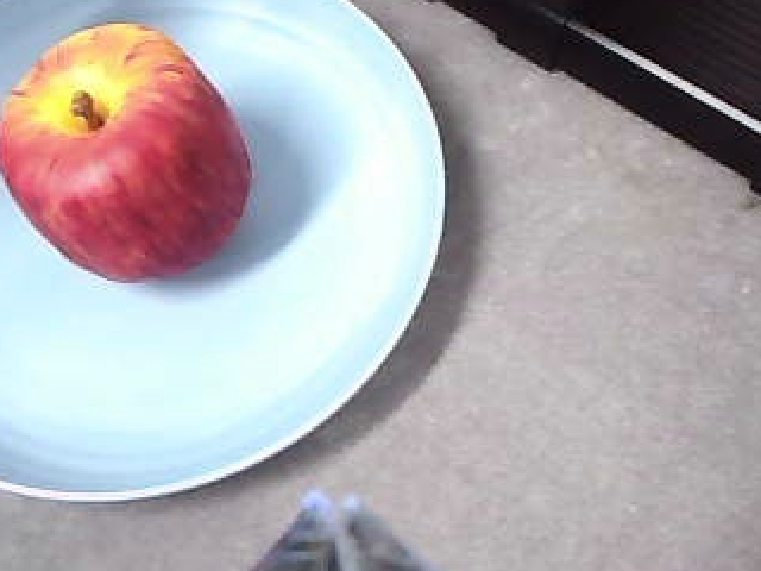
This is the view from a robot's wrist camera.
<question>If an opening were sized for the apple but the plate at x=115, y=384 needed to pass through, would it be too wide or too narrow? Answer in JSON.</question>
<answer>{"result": "too narrow"}</answer>
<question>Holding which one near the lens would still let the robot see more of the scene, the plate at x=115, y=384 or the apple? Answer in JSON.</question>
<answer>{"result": "the apple"}</answer>
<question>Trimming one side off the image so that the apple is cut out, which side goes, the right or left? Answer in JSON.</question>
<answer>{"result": "left"}</answer>
